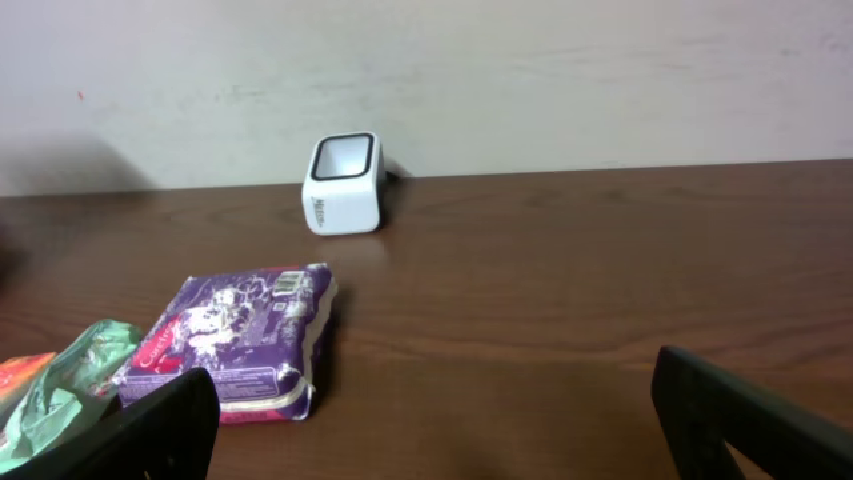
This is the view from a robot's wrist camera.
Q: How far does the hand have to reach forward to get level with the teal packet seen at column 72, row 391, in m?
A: roughly 0.16 metres
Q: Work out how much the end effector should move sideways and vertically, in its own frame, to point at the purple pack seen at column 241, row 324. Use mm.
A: left: 127 millimetres and down: 108 millimetres
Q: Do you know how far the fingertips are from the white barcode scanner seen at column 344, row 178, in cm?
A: roughly 42 centimetres
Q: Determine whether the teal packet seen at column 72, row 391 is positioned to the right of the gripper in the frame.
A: no
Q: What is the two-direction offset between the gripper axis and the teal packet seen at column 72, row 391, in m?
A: left: 0.25 metres and down: 0.15 metres
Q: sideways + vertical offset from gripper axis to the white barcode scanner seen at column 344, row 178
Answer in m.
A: left: 0.09 metres and down: 0.07 metres
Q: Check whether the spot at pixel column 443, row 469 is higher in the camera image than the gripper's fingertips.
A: no
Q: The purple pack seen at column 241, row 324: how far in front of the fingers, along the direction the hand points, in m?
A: roughly 0.18 metres
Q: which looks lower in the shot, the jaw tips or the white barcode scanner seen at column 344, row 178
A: the jaw tips
